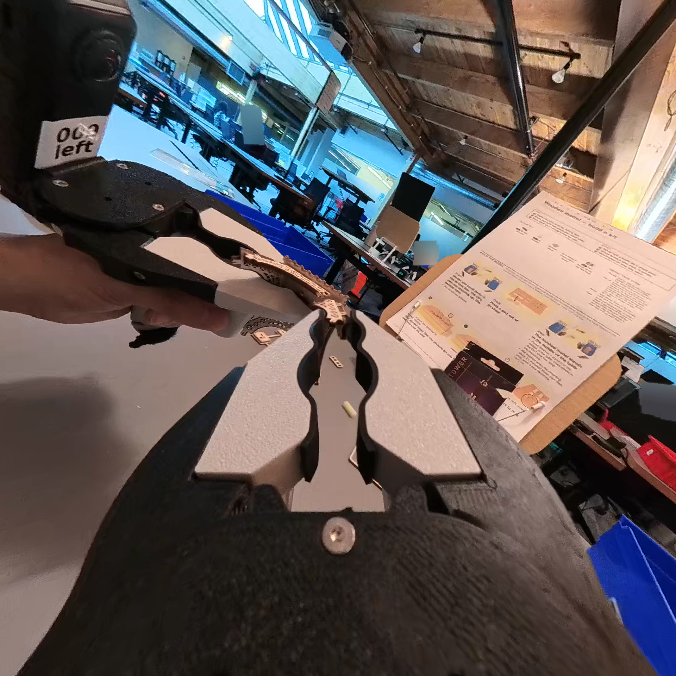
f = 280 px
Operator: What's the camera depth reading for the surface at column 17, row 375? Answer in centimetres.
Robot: Roughly 22.8 cm.
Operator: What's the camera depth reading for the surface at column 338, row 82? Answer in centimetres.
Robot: Roughly 301.0 cm.
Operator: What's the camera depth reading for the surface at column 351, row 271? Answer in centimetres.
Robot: Roughly 305.5 cm.
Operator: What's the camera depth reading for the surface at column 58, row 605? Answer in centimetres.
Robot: Roughly 15.2 cm.
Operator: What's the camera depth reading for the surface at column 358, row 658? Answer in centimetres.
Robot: Roughly 3.8 cm.
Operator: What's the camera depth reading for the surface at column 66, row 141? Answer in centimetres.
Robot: Roughly 14.3 cm.
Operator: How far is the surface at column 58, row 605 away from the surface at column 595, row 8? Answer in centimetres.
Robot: I'd say 444.7 cm.
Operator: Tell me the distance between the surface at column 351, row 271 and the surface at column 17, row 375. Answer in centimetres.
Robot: 295.1 cm or so.
